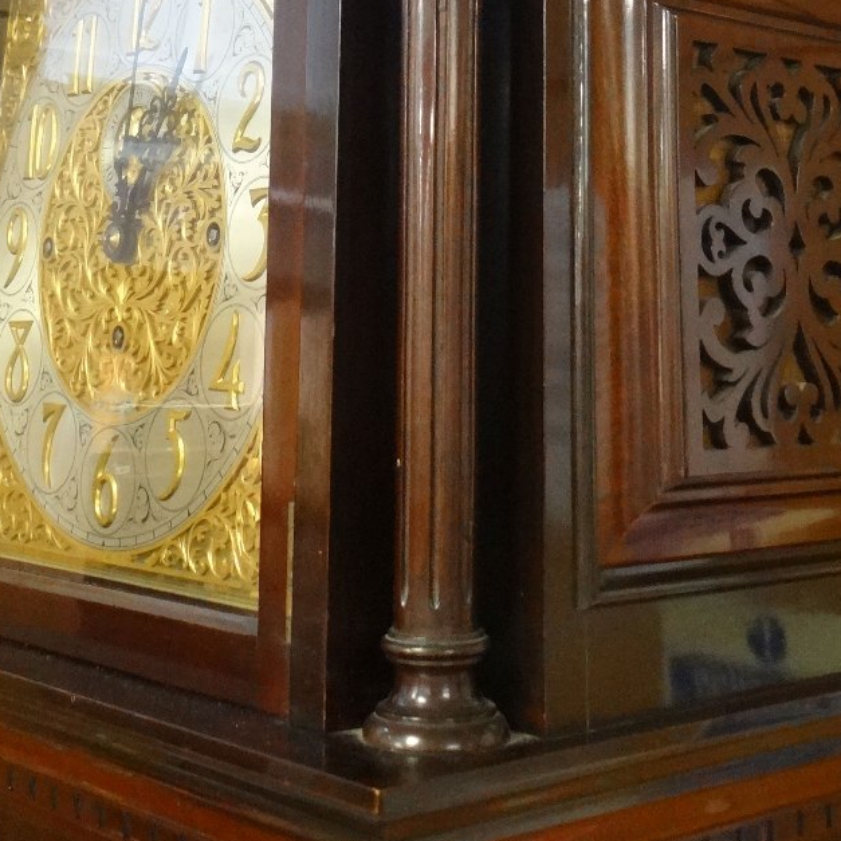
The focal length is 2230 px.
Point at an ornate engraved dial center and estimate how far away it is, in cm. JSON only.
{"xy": [160, 234], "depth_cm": 118.2}
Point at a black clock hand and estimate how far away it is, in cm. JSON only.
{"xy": [141, 165], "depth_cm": 120.5}
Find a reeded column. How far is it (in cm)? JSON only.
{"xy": [440, 223], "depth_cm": 97.8}
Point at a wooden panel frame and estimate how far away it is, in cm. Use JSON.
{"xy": [657, 238], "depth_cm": 105.7}
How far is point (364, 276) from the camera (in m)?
1.017
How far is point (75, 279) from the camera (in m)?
1.248
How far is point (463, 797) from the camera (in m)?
0.906
